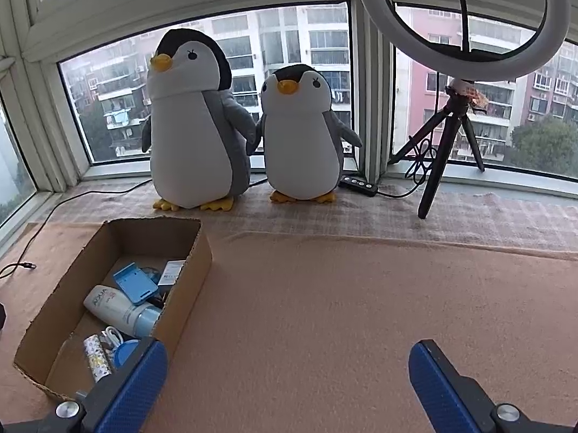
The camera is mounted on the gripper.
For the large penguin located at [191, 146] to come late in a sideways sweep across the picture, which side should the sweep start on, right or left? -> right
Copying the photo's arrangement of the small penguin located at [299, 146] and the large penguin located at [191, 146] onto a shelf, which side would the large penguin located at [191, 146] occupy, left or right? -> left
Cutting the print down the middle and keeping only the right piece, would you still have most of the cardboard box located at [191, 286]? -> no
